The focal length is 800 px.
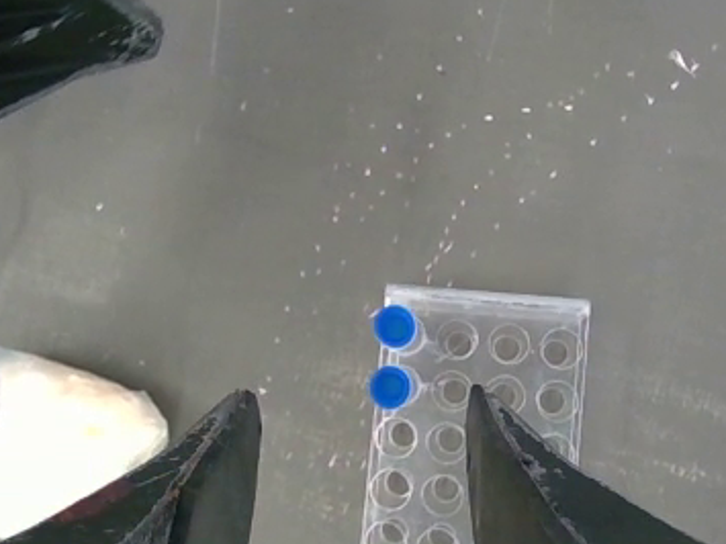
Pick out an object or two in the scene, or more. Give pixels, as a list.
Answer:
- clear tube rack (442,467)

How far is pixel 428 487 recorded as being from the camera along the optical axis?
0.320 metres

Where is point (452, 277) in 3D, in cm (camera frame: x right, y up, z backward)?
(3.7, -0.2, -33.3)

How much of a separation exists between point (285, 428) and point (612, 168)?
0.172m

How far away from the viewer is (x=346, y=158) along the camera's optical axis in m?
0.346

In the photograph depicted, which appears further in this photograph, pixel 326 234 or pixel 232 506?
pixel 326 234

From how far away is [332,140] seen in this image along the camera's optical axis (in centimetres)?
34.9

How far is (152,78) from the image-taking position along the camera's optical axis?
0.367 metres

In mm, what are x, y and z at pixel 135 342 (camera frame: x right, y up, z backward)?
(-98, -31, -350)

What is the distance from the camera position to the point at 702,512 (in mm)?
302

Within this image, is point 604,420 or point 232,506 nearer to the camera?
point 232,506

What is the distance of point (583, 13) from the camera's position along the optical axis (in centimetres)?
33.9

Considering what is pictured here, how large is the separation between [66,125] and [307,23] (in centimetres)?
12.0

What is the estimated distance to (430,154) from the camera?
341 mm

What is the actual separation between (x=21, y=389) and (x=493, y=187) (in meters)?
0.207

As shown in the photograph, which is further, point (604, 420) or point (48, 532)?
point (604, 420)

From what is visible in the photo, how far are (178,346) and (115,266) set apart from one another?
0.047 m

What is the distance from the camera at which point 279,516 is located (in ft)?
1.077
